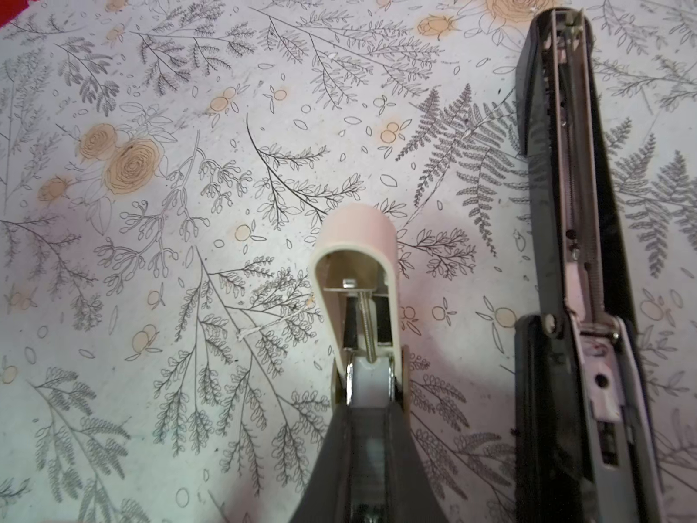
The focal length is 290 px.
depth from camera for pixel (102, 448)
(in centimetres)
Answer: The depth is 14.2 cm.
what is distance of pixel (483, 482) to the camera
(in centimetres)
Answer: That's 10.6 cm.
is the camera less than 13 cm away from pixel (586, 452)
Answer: yes
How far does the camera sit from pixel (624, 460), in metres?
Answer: Roughly 0.078 m.
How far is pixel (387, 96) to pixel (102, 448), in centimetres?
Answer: About 21.9 cm apart.
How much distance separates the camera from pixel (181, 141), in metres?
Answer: Somewhere near 0.194 m.
